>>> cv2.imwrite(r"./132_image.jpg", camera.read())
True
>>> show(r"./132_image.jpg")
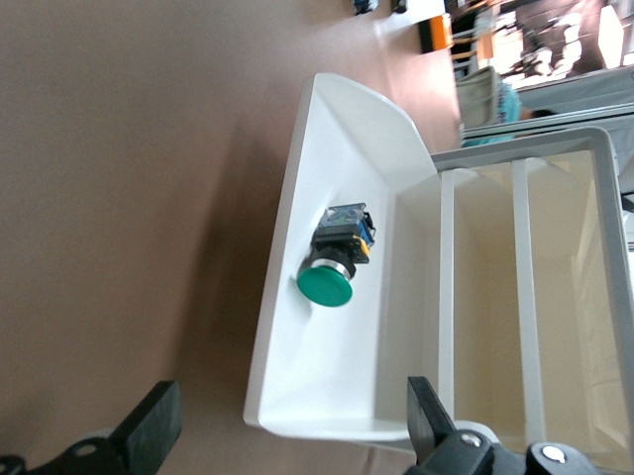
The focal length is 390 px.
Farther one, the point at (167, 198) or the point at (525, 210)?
The point at (525, 210)
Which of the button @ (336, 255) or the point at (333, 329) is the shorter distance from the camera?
The button @ (336, 255)
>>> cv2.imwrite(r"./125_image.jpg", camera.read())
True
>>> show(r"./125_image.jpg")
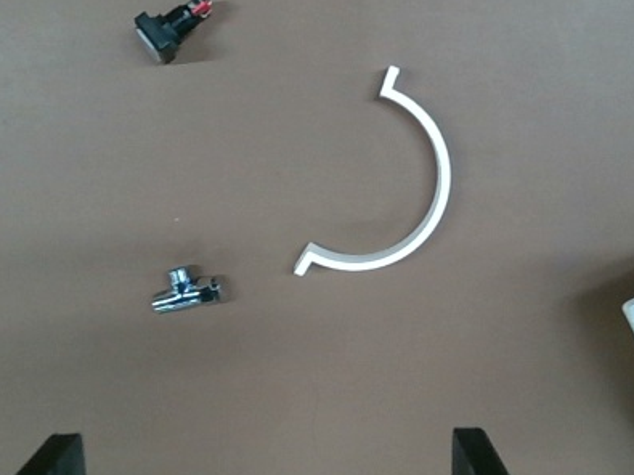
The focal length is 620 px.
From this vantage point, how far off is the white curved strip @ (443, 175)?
0.528 meters
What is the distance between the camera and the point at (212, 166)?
0.546 meters
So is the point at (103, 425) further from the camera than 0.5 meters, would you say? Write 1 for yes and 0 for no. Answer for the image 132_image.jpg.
0
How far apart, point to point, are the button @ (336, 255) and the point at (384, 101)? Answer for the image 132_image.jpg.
0.145 meters
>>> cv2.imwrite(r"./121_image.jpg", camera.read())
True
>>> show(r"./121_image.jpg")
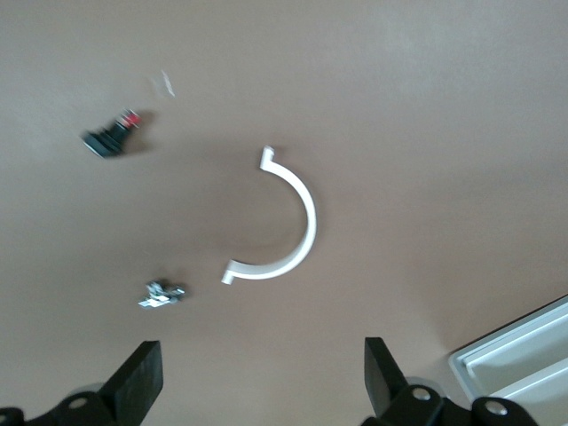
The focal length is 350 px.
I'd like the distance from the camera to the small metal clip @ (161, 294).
0.490 meters
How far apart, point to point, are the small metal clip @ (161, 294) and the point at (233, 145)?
0.238 meters
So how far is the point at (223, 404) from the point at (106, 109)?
0.486 meters
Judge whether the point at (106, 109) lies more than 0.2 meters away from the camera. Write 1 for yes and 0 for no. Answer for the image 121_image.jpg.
1
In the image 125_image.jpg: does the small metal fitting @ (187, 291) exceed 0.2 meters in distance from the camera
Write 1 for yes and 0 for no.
1
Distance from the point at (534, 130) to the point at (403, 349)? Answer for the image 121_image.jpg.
0.347 meters
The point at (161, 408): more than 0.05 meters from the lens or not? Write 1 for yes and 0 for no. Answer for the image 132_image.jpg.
1
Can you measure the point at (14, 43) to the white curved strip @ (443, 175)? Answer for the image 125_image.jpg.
0.389 meters
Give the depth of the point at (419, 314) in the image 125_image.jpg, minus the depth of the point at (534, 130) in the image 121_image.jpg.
0.156 meters
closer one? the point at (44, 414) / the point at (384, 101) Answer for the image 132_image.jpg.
The point at (44, 414)
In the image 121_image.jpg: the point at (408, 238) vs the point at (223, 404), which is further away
The point at (223, 404)
